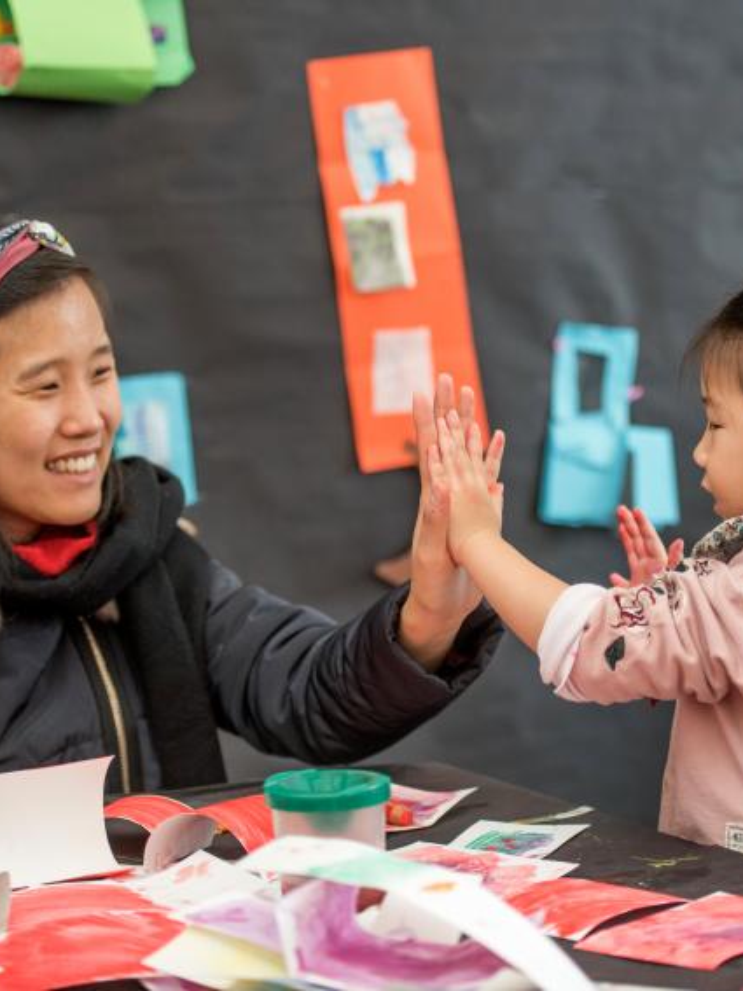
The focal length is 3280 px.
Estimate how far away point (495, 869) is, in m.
2.233
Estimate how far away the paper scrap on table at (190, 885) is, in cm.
222.4
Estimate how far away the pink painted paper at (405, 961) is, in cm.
203.7
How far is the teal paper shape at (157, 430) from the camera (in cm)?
325.7
